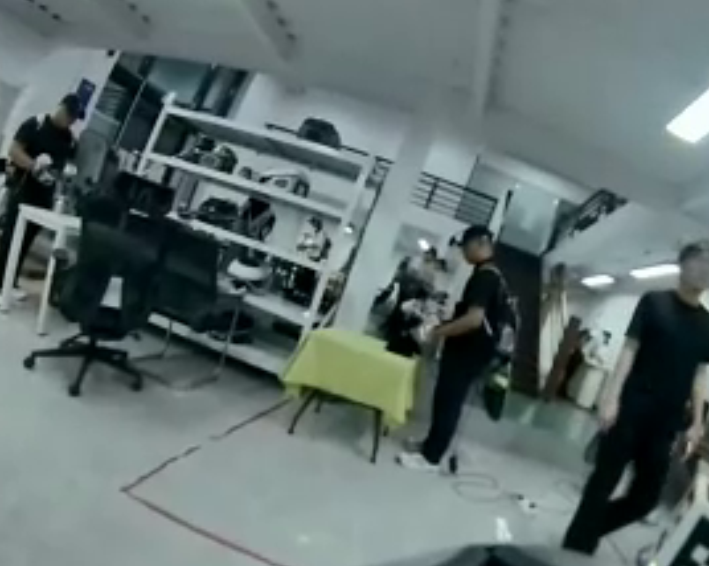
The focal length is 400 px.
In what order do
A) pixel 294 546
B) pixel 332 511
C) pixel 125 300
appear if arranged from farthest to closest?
pixel 125 300 > pixel 332 511 > pixel 294 546

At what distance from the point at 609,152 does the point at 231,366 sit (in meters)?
3.759

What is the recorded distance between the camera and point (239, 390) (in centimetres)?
283.5

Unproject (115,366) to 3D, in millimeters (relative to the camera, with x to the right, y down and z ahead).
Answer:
(-1470, 451, 2362)

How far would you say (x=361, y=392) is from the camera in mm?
2220

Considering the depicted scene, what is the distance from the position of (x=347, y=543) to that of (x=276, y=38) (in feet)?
12.591

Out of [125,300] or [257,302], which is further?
[257,302]

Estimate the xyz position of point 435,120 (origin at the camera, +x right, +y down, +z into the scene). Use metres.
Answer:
(0.660, -1.471, 3.476)

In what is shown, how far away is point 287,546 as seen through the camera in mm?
1344

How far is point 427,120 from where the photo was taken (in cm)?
348.9

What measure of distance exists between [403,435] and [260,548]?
5.757 feet

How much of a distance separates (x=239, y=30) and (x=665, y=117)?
3.705m

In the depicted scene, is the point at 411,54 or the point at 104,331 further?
the point at 411,54

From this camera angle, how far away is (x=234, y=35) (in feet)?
12.358

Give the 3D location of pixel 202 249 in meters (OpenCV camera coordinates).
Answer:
(-0.917, -0.209, 2.487)

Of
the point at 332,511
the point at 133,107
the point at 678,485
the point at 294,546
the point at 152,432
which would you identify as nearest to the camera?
the point at 294,546

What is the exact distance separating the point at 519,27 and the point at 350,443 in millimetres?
2926

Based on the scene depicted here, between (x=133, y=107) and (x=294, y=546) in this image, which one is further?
(x=133, y=107)

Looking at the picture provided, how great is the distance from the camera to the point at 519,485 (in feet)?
8.051

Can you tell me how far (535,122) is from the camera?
129.36 inches

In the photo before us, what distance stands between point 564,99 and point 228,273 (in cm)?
294.9

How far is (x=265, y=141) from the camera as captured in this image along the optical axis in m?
3.428

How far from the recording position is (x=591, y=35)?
2.003m
